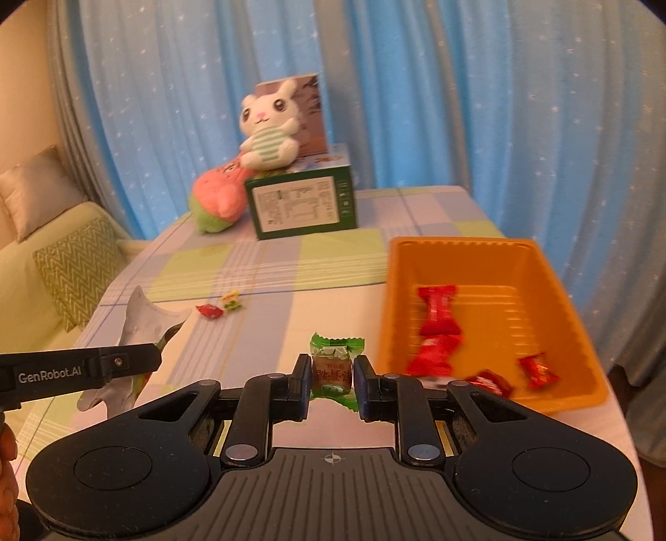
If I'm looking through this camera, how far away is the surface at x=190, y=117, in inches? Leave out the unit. 34.0
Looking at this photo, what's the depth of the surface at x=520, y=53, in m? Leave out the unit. 0.504
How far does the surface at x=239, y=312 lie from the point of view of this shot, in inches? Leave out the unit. 17.5
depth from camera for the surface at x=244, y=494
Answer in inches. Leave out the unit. 1.8
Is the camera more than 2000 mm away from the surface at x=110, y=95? nope
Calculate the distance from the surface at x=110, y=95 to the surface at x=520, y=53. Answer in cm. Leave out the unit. 149.7
